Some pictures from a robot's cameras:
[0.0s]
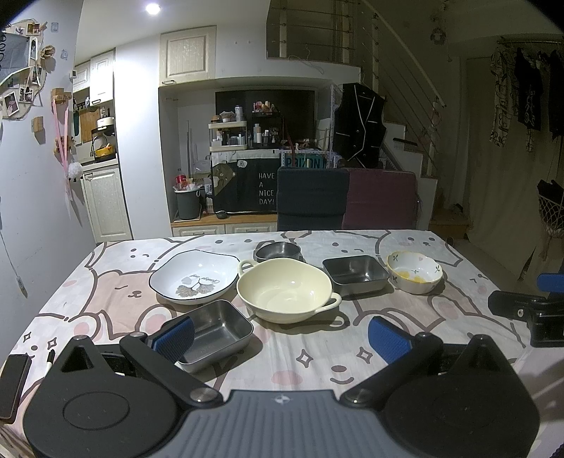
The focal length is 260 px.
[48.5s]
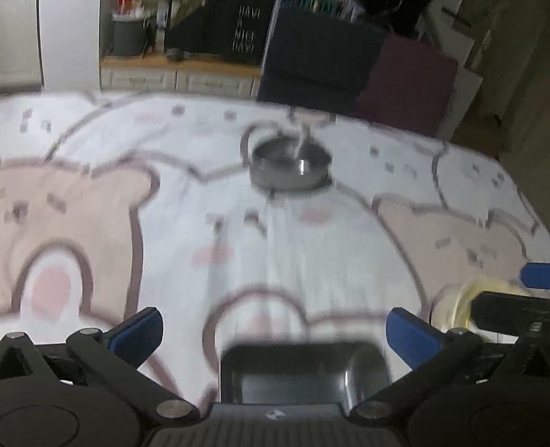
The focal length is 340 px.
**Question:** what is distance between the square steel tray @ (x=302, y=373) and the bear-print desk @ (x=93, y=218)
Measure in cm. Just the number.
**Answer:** 27.7

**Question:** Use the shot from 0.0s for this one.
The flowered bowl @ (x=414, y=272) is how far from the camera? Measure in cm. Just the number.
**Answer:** 62.0

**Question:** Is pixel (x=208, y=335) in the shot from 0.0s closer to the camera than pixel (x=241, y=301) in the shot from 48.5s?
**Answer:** No.

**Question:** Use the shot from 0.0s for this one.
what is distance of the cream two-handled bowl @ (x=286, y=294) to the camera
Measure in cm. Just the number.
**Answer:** 56.1

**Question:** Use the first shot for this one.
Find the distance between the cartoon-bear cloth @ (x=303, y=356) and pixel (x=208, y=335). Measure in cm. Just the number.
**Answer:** 17.2

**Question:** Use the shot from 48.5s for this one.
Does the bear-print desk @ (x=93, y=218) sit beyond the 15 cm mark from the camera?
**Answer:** Yes.

